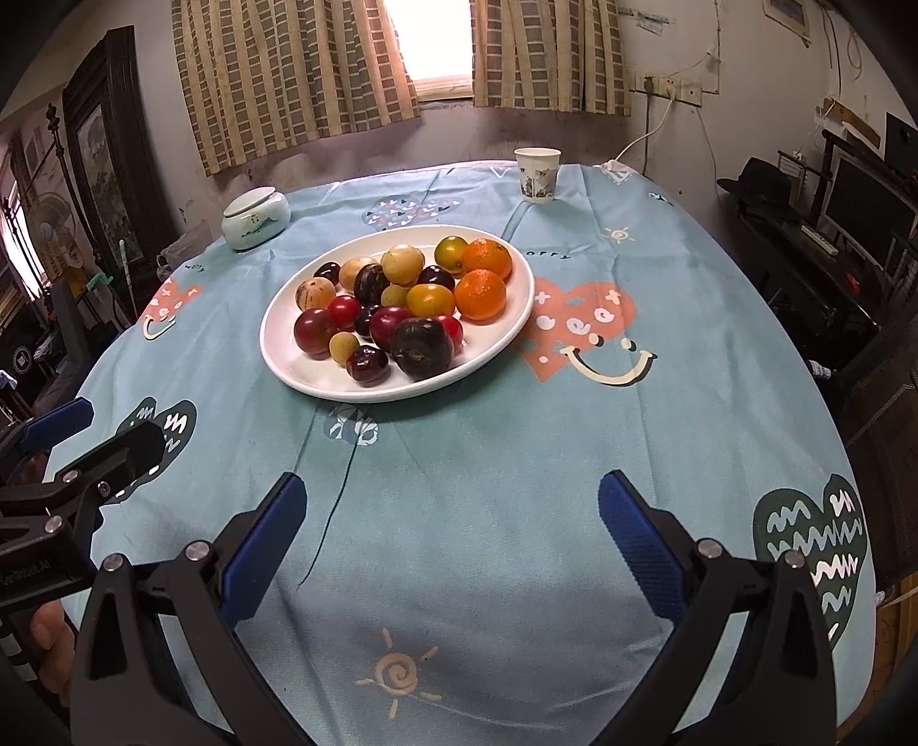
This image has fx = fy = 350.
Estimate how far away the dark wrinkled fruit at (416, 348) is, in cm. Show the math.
Physical size ≈ 4.2 cm
Edges: (393, 357), (449, 338)
Size in the image = sqrt((449 - 393)^2 + (357 - 338)^2) = 59 px
Depth = focal length * physical size / size in the image = 350 * 4.2 / 59 = 24.9 cm
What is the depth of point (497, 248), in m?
0.307
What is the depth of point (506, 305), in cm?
30.4
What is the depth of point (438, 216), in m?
0.493
